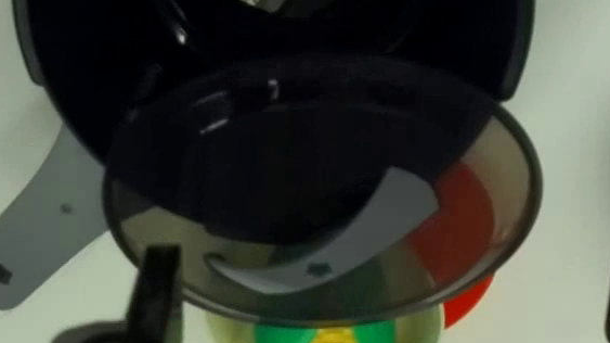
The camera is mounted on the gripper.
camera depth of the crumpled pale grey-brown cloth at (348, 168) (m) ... Crumpled pale grey-brown cloth not found
